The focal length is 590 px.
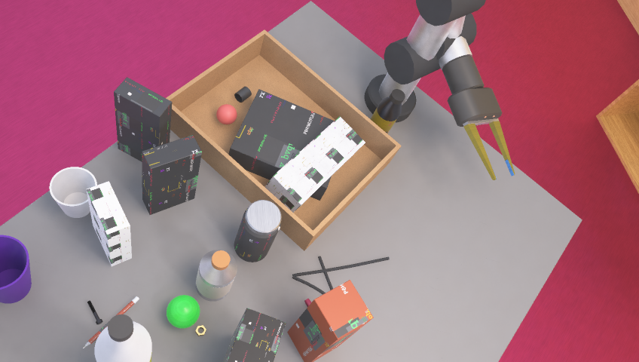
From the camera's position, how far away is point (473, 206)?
51.80 inches

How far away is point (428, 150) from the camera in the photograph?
4.455 ft

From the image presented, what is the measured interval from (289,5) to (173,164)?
1.68 meters

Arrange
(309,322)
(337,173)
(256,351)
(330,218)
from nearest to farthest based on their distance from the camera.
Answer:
(256,351)
(309,322)
(330,218)
(337,173)

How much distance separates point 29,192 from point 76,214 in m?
0.92

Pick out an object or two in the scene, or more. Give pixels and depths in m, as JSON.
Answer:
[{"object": "box", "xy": [141, 118], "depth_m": 1.030}, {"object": "jar", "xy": [258, 231], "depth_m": 0.997}]

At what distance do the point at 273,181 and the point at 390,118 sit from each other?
0.966 feet

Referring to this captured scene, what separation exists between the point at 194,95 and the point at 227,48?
1131 mm

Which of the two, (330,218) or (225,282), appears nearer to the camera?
(225,282)

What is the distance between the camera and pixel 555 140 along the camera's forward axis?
2.53m

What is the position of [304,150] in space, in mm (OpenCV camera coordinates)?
(-29, -61, 1171)

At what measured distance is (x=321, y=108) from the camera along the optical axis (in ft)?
4.37

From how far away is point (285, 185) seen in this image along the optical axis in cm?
112.6

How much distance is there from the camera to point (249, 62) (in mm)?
1343

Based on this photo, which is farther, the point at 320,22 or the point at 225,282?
the point at 320,22

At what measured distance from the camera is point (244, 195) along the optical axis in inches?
46.39

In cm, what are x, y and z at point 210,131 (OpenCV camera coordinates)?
(-22.8, -10.4, 123.0)

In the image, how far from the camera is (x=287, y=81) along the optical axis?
4.408 feet
